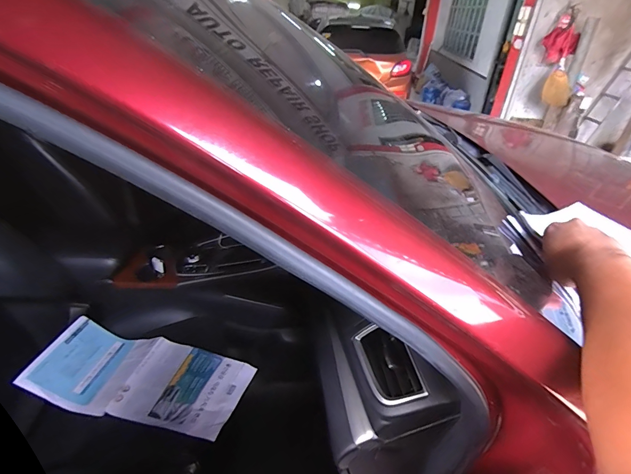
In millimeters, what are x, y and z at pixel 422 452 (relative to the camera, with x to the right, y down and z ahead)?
(147, 294, 473)

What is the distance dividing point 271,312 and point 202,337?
224mm

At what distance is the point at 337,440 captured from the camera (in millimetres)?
490

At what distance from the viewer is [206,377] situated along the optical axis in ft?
2.775

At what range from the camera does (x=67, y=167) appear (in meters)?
1.114

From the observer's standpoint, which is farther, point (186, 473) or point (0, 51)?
point (186, 473)

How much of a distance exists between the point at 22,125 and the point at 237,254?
3.034 feet

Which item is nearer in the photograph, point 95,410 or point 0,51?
point 0,51

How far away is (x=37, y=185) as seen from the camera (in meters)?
1.162

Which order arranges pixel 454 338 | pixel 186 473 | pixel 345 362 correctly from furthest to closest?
pixel 186 473
pixel 345 362
pixel 454 338

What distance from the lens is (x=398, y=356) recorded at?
1.522 ft

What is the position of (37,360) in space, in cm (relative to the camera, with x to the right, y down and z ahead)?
(-67.6, 30.0, 87.9)

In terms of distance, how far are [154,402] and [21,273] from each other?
507 mm

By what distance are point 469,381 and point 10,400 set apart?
103.5 centimetres

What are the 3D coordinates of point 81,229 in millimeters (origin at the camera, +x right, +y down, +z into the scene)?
(-881, -29, 1341)

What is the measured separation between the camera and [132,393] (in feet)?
2.699

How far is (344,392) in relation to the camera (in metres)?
0.513

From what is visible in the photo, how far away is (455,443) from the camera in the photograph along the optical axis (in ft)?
1.373

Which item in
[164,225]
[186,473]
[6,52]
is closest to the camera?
[6,52]

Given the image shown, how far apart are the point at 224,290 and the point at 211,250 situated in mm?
200

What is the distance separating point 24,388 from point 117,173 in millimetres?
913

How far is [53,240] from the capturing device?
133.8 centimetres

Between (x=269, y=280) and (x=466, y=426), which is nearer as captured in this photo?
(x=466, y=426)
